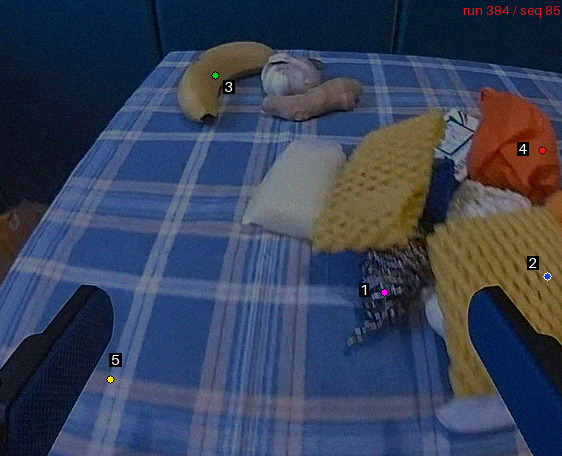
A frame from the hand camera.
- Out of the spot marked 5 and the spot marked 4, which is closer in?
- the spot marked 5
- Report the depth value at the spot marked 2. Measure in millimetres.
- 158 millimeters
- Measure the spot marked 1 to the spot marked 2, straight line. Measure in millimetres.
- 81 millimeters
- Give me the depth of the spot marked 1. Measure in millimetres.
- 207 millimeters
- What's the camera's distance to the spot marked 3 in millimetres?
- 381 millimeters
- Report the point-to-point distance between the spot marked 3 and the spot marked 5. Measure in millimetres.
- 290 millimeters
